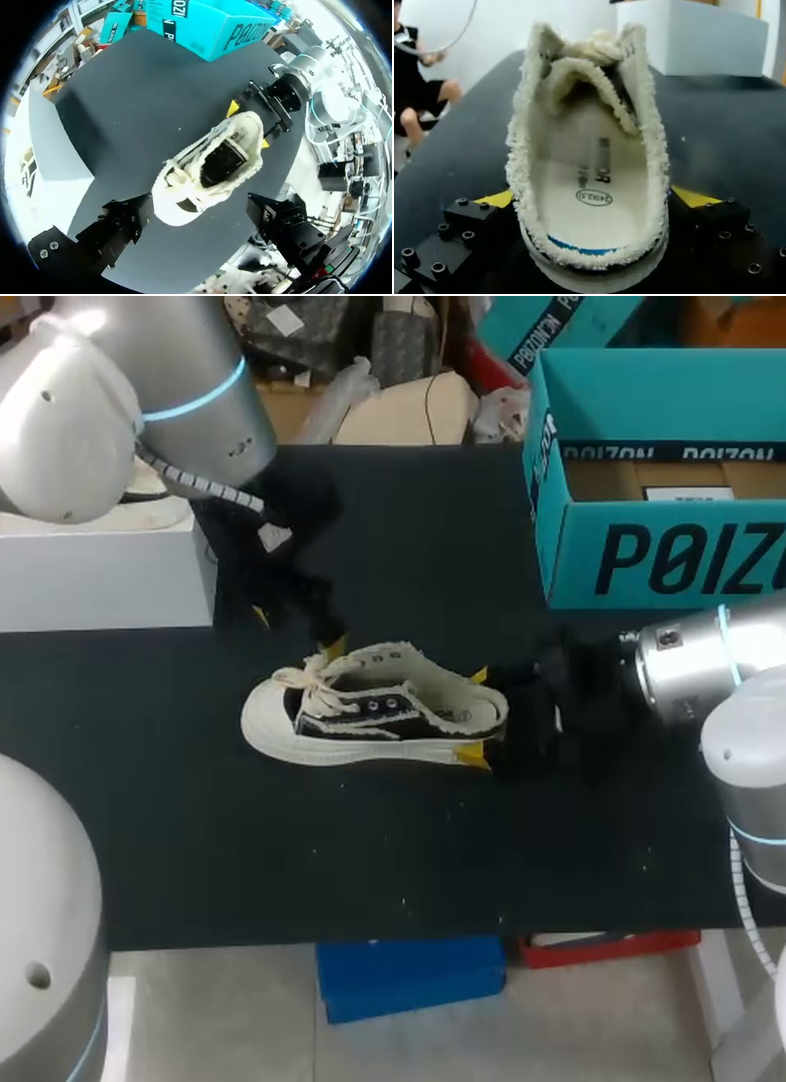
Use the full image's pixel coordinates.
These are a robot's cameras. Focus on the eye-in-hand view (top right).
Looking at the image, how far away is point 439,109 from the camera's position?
1159mm

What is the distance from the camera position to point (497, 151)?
0.589 feet

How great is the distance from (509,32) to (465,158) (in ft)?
4.93

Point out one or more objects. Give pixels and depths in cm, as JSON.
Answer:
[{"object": "white insole", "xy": [591, 184], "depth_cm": 10.4}, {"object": "shoe", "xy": [590, 151], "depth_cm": 12.2}]

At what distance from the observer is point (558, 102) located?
0.14m

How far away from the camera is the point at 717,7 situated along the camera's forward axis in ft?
0.88

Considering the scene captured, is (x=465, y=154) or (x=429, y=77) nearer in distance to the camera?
(x=465, y=154)

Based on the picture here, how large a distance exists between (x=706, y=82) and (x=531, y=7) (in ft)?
4.60

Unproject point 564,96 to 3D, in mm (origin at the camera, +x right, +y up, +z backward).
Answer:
(-18, 35, -142)

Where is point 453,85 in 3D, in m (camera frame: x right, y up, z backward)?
(-0.906, 0.368, -1.132)

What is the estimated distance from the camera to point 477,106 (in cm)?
26.2

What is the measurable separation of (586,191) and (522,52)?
627 mm

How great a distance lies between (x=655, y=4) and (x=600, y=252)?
41.0 centimetres

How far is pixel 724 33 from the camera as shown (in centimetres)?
30.0

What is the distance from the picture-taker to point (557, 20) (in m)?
1.29

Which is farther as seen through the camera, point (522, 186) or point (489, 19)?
point (489, 19)

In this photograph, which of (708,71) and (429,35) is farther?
(429,35)

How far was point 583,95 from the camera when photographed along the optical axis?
147 millimetres
